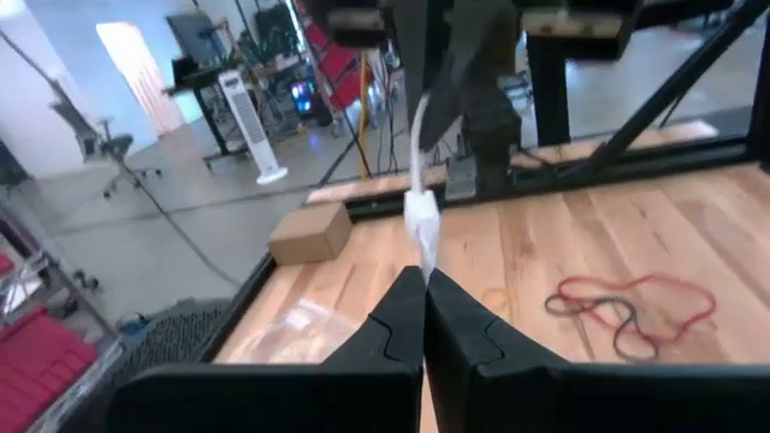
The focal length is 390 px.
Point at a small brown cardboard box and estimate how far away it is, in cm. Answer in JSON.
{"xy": [308, 238], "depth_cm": 61.1}
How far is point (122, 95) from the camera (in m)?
4.606
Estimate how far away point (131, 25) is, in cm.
430.5
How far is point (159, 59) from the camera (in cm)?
445.4
